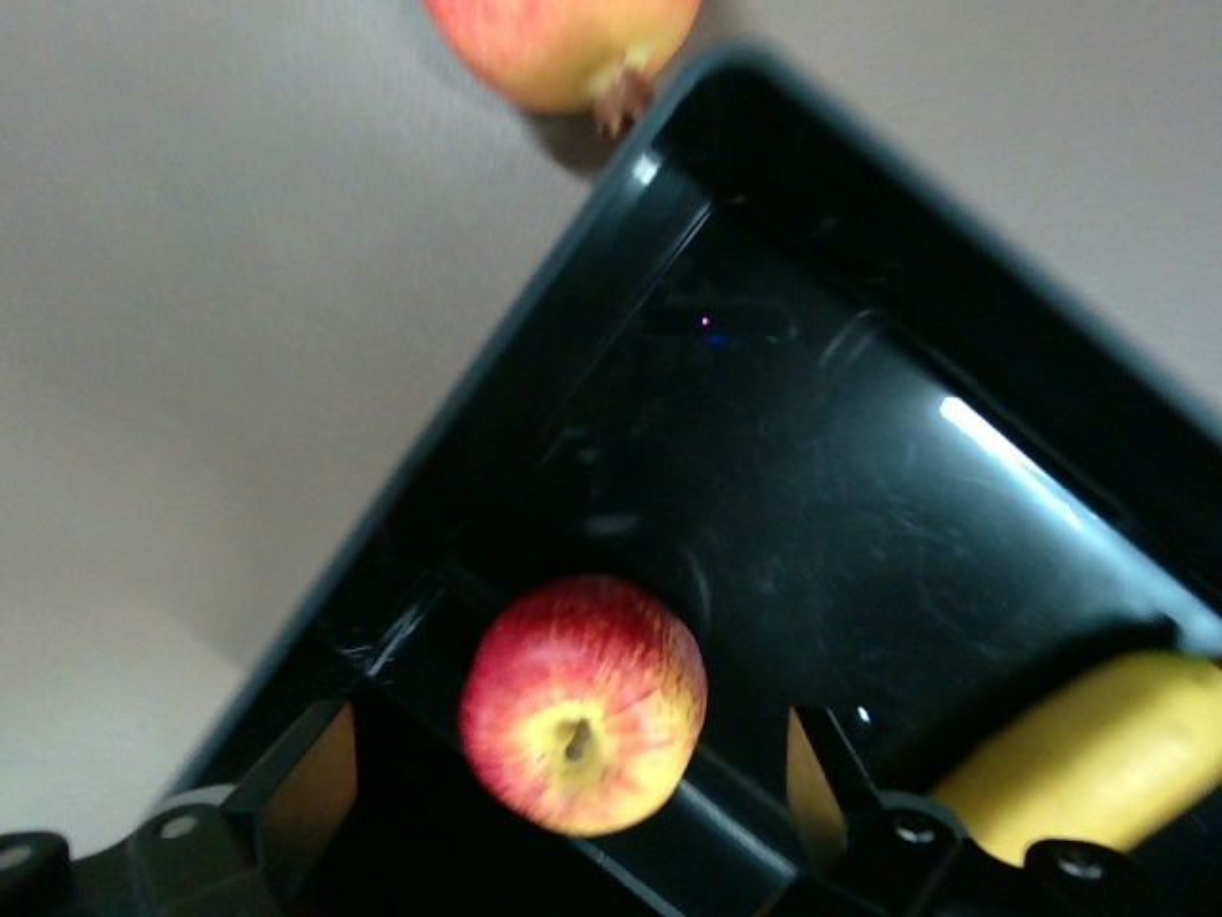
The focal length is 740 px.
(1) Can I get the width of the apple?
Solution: 0.067 m
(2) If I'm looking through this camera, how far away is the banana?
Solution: 0.215 m
